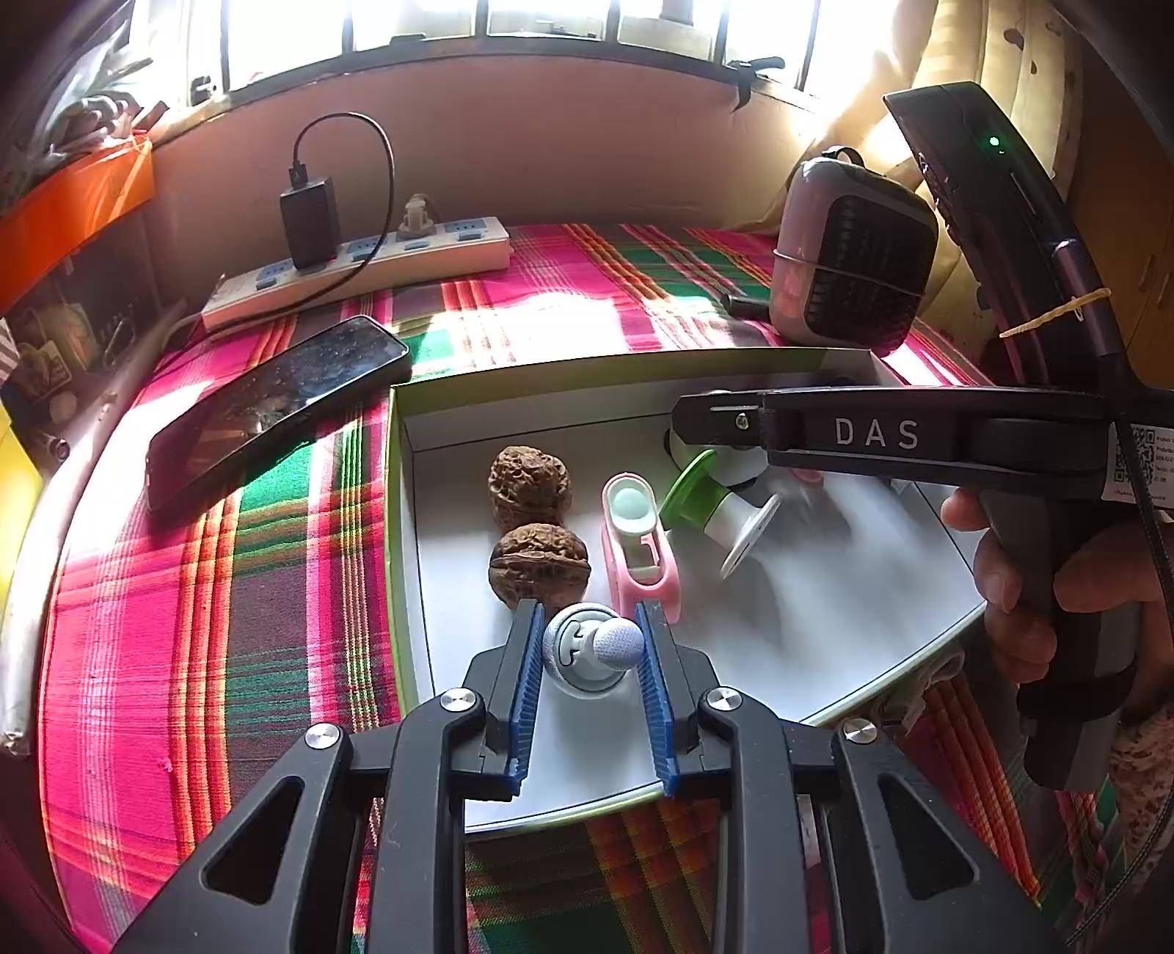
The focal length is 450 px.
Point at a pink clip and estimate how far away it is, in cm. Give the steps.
Location: (637, 555)
Edge pixels: (605, 556), (668, 545)
Apparent size = sqrt((668 - 605)**2 + (556 - 545)**2) = 64 px
Physical size ~ 1.9 cm
Depth = focal length * physical size / apparent size = 450 * 1.9 / 64 = 13.4 cm
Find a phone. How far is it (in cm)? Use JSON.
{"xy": [238, 428], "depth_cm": 17.0}
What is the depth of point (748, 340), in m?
0.264
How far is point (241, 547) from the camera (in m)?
0.143
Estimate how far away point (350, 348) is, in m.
0.212
